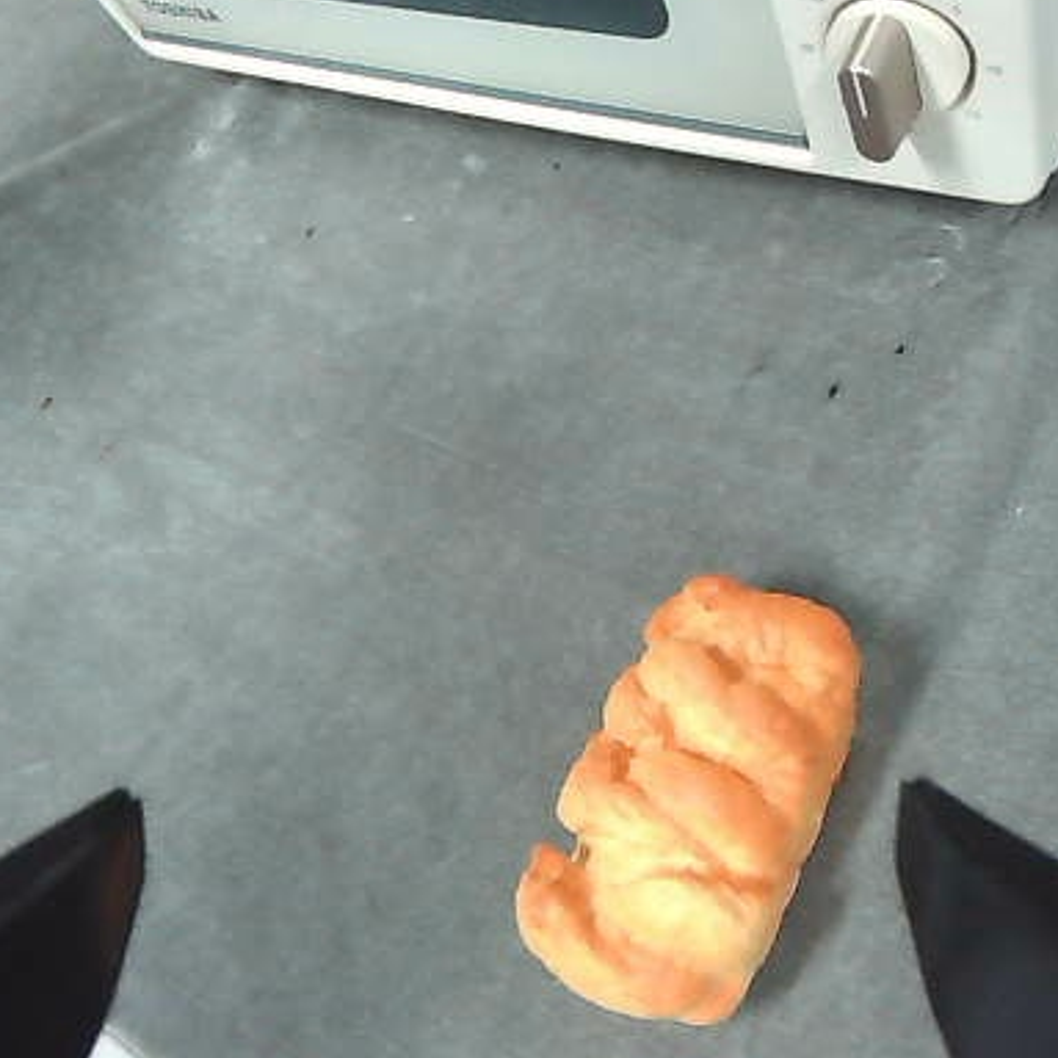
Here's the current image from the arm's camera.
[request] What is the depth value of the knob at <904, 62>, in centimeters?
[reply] Around 29.0 cm
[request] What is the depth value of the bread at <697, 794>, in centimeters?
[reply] Around 28.5 cm
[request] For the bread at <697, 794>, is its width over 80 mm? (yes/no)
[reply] No
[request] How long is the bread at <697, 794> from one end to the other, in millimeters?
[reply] Around 103 mm
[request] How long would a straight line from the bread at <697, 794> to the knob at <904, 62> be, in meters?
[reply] Around 0.176 m
